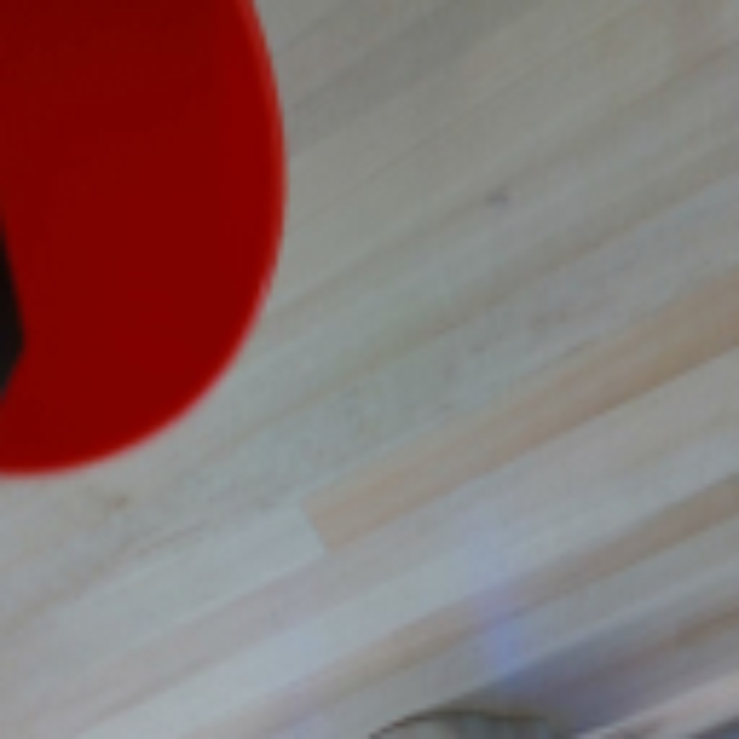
the table at pixel x=493, y=435 depth estimate (cm) ... 27.8
the spot at pixel x=453, y=181 distance from lens (cm) ... 20.5
the spot at pixel x=568, y=147 z distance from camera (cm) ... 20.5
